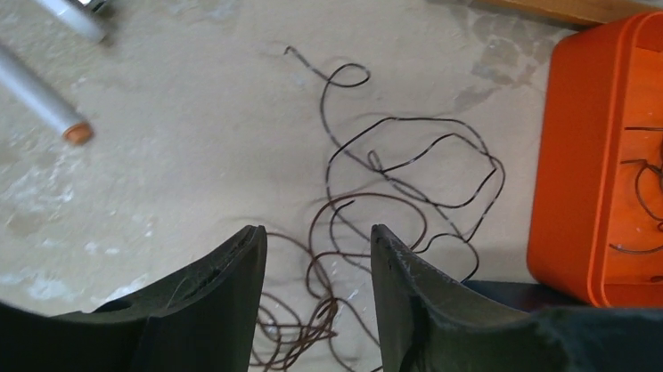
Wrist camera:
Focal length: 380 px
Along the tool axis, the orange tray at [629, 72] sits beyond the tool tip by 10.6 centimeters.
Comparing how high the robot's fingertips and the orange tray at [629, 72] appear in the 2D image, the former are lower.
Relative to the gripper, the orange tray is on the right.
